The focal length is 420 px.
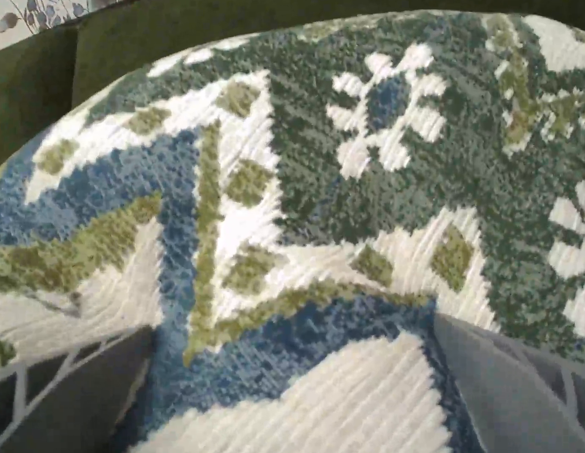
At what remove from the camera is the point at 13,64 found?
76.9 cm

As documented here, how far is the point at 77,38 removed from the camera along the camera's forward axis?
76.2cm

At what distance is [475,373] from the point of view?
0.083 metres

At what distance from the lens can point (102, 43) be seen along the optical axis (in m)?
0.711

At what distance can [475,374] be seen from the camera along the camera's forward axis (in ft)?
0.271

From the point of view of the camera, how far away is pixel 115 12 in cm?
71.4

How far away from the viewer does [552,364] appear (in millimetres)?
73

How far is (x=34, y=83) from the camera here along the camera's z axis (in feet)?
2.467

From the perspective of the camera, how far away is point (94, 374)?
0.264 feet
